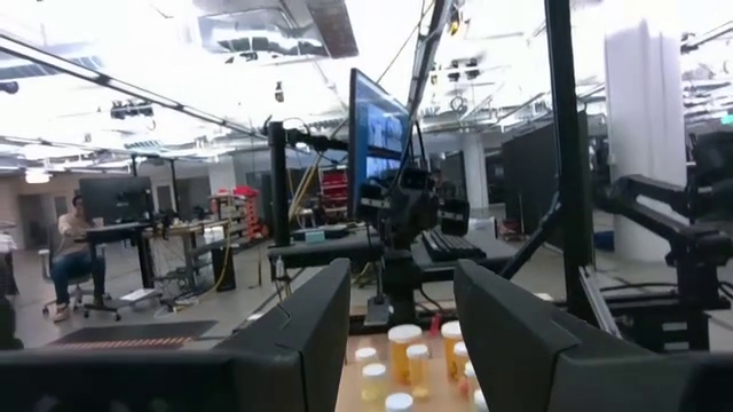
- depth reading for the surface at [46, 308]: 4.1m
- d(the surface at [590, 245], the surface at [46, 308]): 5.4m
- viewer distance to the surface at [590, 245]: 0.7m
